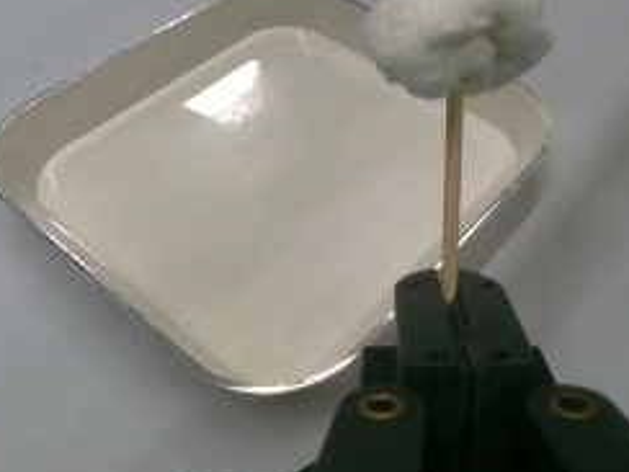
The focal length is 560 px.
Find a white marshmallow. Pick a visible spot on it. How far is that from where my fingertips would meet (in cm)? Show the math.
Where the fingertips would meet: at (434, 321), depth ≈ 11.4 cm
White marshmallow: at (457, 32), depth ≈ 9.1 cm
Ahead = object depth − fingertip depth = 9.1 − 11.4 = -2.3 cm
Right of the fingertips ≈ 0.2 cm
Down from the fingertips ≈ -4.8 cm
Total distance = √(ahead² + right² + down²) = √((-2.3)² + 0.2² + (-4.8)²) = 5.3 cm
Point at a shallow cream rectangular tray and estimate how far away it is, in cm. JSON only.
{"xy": [220, 168], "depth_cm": 20.1}
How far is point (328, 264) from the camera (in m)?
0.180
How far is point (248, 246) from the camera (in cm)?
18.3
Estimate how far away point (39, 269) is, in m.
0.178
